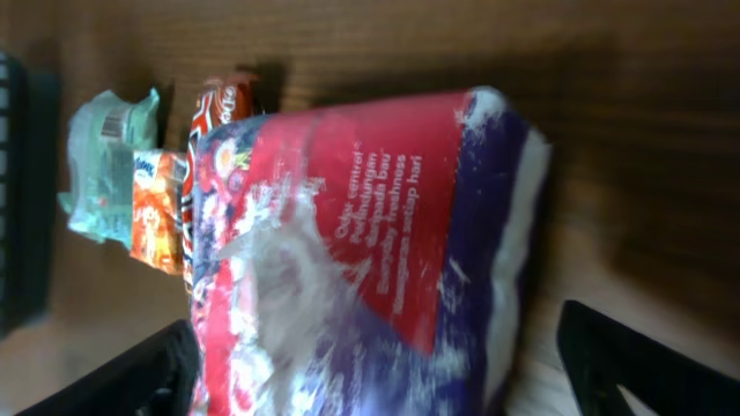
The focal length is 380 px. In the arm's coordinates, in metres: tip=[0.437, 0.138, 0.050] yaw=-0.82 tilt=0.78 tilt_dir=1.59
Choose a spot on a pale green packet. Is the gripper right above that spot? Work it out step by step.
Pale green packet: pixel (113, 123)
Spot straight below the gripper: (365, 344)
Offset right in the image ≈ -0.233 m
Offset up in the image ≈ 0.099 m
Image right, in the arm's axes = (cos(yaw), sin(yaw)) = (cos(-0.82), sin(-0.82)) = (0.682, -0.731)
Image up, in the arm's axes = (-sin(yaw), cos(yaw)) = (0.731, 0.682)
Move = offset right × image right + offset up × image up = -0.233 × (0.682, -0.731) + 0.099 × (0.731, 0.682) = (-0.087, 0.238) m
Target = tip + move = (0.437, 0.138) + (-0.087, 0.238) = (0.350, 0.376) m
Distance to move = √((-0.087)² + 0.238²) = 0.253 m
Lined up (within 0.02 m)? 0.253 ≥ 0.02, so no
